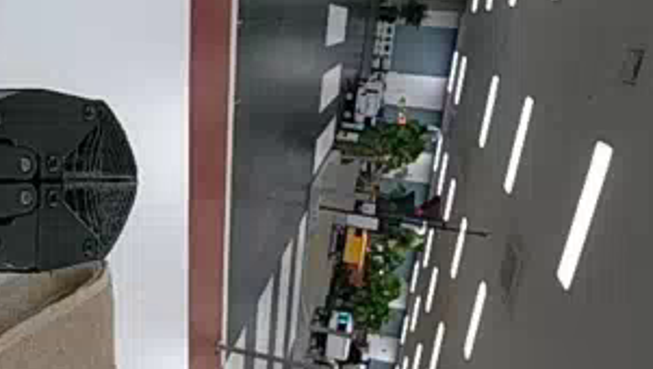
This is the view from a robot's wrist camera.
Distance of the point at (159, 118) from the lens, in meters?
0.47
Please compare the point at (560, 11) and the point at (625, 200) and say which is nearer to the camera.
point at (625, 200)
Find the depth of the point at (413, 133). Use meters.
9.76
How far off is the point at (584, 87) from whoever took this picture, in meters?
4.46
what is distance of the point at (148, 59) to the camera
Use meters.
0.43
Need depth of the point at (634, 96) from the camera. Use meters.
3.51
